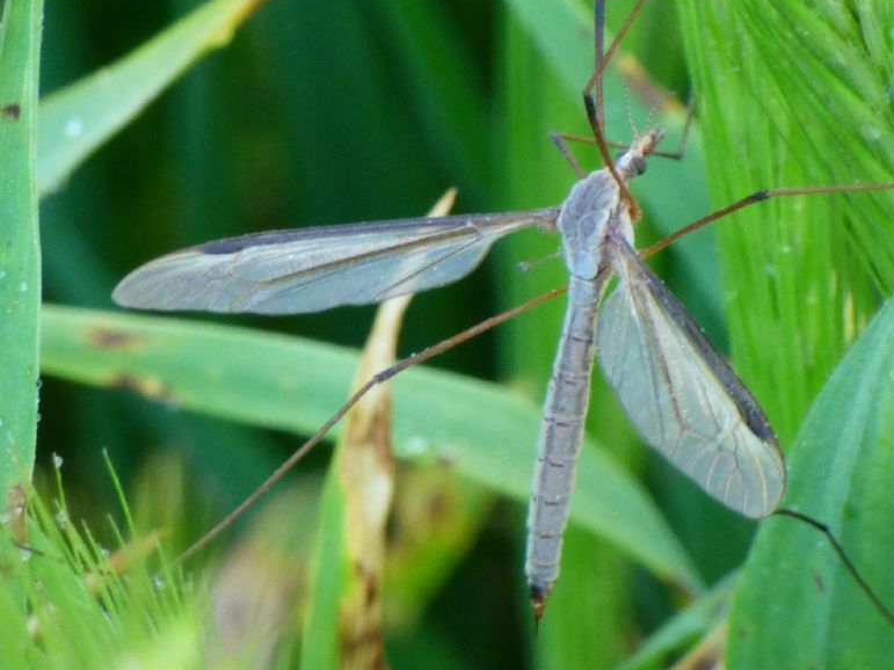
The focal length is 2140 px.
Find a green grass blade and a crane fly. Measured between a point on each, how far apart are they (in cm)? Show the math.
Green grass blade: at (322, 387), depth ≈ 9.4 cm
Crane fly: at (612, 327), depth ≈ 8.9 cm
Offset in the image plane ≈ 1.3 cm
Depth offset = 9.4 - 8.9 = 0.5 cm
Straight-line distance = √(offset in the image plane² + depth offset²) = √(1.3² + 0.5²) = 1.4 cm
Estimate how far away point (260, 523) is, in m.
0.12
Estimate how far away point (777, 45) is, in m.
0.07
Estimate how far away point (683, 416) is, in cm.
8.2
